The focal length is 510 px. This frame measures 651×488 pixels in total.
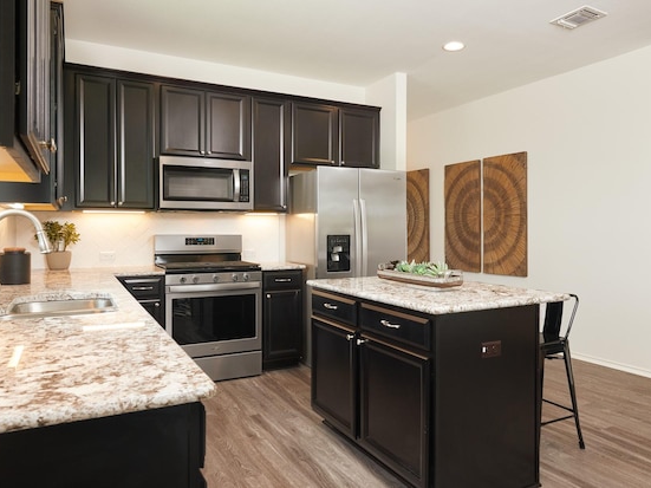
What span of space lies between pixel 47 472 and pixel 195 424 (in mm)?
277

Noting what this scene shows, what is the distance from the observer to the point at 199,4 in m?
3.40

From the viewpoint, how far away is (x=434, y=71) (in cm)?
476

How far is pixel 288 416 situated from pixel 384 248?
189cm

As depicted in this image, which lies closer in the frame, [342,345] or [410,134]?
[342,345]

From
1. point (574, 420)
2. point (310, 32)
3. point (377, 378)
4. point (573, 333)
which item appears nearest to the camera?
point (377, 378)

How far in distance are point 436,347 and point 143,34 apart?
3358 millimetres

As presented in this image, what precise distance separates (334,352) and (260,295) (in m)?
1.58

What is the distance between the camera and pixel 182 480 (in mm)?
1082

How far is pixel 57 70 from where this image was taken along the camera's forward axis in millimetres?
2850

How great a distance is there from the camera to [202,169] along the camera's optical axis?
4.30m

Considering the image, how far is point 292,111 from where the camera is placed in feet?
15.3

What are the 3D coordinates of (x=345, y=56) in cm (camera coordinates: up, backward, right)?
(162, -436, 17)

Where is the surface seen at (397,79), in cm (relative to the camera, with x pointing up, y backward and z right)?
(158, -486, 69)

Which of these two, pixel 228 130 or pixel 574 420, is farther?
pixel 228 130

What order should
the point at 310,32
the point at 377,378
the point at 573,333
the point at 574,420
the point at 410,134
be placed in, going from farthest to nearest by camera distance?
the point at 410,134, the point at 573,333, the point at 310,32, the point at 574,420, the point at 377,378

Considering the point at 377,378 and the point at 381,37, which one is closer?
the point at 377,378

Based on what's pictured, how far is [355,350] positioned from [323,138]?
8.77 ft

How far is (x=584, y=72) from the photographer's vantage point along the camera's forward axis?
4.57 metres

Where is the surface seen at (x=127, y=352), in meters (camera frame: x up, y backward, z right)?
(-0.29, -1.34, -0.52)

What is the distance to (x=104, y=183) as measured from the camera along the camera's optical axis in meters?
4.03

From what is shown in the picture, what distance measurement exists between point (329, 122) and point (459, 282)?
270 cm

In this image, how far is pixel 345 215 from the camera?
4.43 metres
